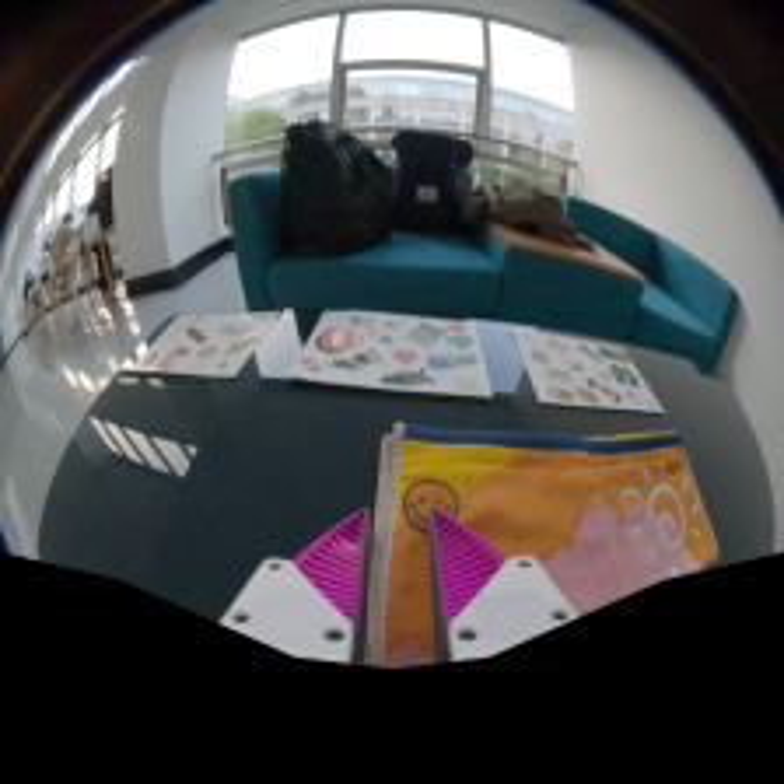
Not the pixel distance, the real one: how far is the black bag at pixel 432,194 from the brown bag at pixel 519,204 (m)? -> ~0.369m
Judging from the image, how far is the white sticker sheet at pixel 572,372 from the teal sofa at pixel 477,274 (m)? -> ~0.433m
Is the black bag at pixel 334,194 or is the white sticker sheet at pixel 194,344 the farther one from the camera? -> the black bag
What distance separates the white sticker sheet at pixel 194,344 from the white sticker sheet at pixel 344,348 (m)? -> ~0.224m
